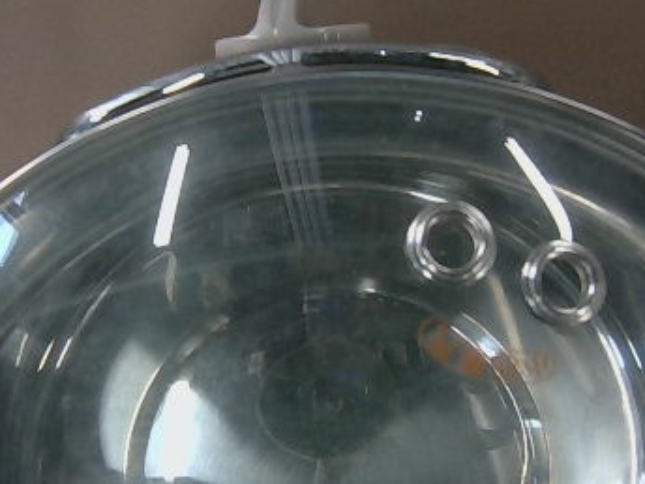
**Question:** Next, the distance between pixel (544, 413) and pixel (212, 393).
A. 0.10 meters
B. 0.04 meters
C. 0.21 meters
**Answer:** A.

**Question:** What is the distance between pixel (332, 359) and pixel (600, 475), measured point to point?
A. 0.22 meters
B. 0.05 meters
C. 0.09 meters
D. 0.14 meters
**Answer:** C.

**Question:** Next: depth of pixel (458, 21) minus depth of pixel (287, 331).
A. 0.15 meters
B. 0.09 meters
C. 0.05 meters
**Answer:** C.

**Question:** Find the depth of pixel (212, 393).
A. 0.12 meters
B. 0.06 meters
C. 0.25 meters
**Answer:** C.

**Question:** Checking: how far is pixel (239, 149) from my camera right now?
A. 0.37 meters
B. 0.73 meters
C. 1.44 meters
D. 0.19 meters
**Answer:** D.

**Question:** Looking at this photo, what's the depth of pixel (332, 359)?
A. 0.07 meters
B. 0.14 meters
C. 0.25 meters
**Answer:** C.

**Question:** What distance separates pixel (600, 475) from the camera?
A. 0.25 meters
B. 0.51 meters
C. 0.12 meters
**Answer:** A.

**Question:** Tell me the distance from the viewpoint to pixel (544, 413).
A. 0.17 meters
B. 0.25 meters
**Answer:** B.

